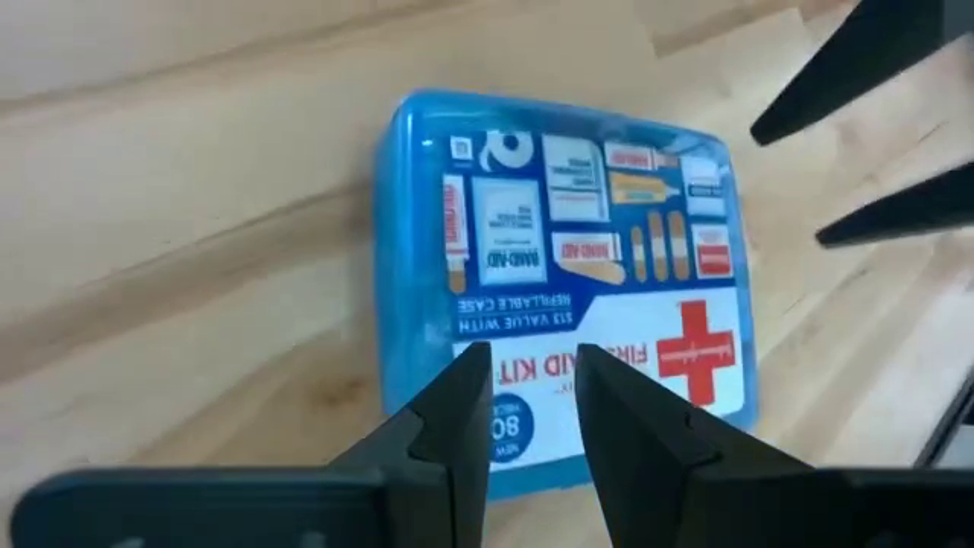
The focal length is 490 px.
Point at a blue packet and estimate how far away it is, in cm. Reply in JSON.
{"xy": [559, 241], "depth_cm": 17.4}
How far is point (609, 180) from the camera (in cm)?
18.5
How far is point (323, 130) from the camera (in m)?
0.182
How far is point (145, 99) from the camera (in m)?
0.156
